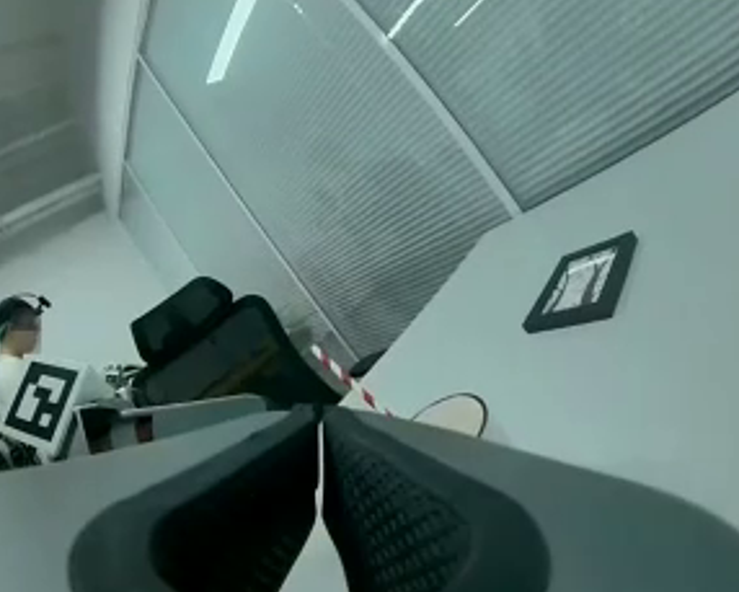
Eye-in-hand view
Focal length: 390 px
Prompt: depth of pixel 350,112
Give it in centimeters. A rough figure will do. Tell me briefly.
Response: 111 centimetres or so.

Prompt: Tell me the distance from the camera to pixel 463,104. Give it in centimeters. A rough figure will do. Tell me briefly.
Response: Close to 90 centimetres.

Prompt: From where this photo was taken, how far away is pixel 86,355, in centimeters? A rough figure will do. Tell me briefly.
Response: 293 centimetres.

